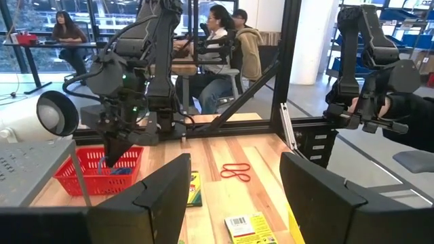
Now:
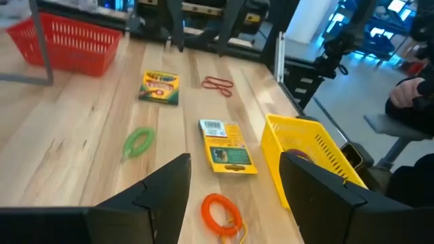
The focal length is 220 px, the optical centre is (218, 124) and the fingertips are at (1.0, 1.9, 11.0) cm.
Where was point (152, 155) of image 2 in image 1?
out of view
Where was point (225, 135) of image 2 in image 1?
[252, 230]
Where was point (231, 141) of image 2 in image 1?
[259, 236]
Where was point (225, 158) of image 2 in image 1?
out of view
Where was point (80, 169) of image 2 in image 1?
out of view
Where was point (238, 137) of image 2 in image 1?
[265, 229]
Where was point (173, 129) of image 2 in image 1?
[202, 235]
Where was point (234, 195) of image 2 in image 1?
out of view
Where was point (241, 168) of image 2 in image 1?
out of view
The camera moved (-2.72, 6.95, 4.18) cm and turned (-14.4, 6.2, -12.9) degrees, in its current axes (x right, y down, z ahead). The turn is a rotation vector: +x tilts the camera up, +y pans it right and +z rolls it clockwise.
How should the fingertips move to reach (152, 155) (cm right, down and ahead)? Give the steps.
Match in image 1: out of view, so can't triangulate
Depth ≈ 31.0 cm
Right of the camera = (x - centre x) * depth / focal length = (152 - 218) * 31.0 / 220 = -9.3 cm
Down from the camera = (y - centre y) * depth / focal length = (155 - 124) * 31.0 / 220 = 4.4 cm
Offset = (right, down, depth) - fingertips = (-9.3, 4.4, 31.0) - (1.0, 1.9, 11.0) = (-10.3, 2.5, 20.0) cm
Between the fingers? no
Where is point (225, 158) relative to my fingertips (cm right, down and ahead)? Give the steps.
Match in image 1: out of view, so can't triangulate
Depth ≈ 32.7 cm
Right of the camera ≈ 1.0 cm
Down from the camera ≈ 5.2 cm
Offset = (right, down, depth) - fingertips = (1.0, 5.2, 32.7) - (1.0, 1.9, 11.0) = (0.0, 3.3, 21.7) cm
Between the fingers? no
